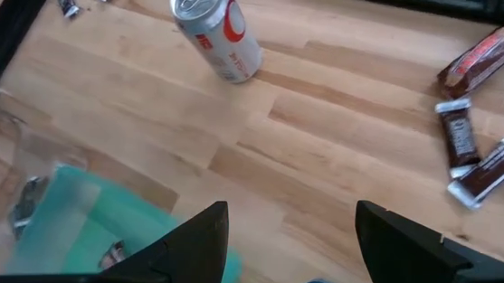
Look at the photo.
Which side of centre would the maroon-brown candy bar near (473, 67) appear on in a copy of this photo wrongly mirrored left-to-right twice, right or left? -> Right
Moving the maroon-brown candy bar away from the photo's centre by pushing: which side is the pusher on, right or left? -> Left
